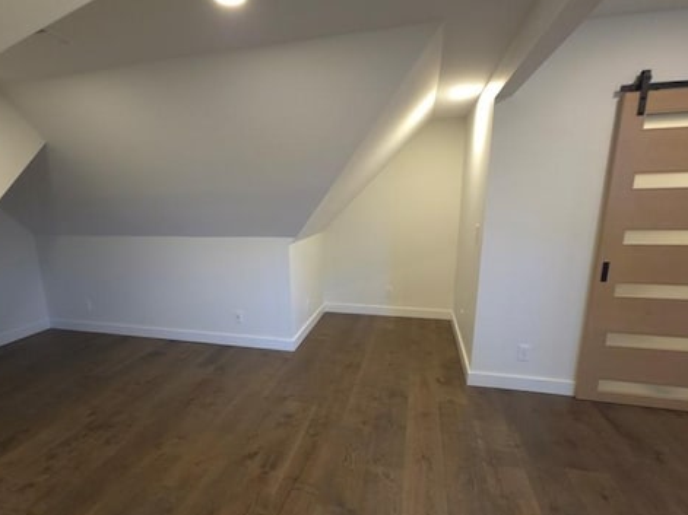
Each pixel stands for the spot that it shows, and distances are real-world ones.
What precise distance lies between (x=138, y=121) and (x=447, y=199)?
10.6 feet

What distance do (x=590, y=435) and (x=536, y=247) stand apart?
1.23 m

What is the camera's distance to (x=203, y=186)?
2.92 meters

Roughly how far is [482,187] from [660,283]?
1.26 m

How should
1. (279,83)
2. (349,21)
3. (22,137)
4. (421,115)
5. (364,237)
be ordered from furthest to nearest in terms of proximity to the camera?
(364,237)
(421,115)
(22,137)
(279,83)
(349,21)

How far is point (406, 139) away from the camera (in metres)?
4.02

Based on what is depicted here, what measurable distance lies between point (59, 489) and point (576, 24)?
120 inches

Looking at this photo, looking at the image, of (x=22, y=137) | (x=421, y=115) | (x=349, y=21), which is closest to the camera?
(x=349, y=21)

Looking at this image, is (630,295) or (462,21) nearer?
(462,21)

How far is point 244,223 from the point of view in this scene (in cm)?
332

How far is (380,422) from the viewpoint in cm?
240

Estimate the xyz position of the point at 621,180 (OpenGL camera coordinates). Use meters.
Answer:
(1.68, 0.45, -2.55)

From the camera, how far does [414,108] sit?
2901mm

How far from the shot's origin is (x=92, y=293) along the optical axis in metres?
3.86

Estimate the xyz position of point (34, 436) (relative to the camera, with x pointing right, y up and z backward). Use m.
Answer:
(-1.93, -1.12, -2.06)

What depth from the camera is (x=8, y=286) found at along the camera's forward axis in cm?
354

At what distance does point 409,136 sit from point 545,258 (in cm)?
193

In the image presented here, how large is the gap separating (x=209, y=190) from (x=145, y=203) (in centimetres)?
71

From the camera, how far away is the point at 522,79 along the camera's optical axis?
2.27m

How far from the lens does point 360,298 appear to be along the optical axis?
4777mm

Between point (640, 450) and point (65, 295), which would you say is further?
point (65, 295)

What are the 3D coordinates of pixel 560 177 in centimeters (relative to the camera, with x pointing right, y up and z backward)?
(138, 50, -266)

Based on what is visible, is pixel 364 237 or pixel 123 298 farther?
pixel 364 237
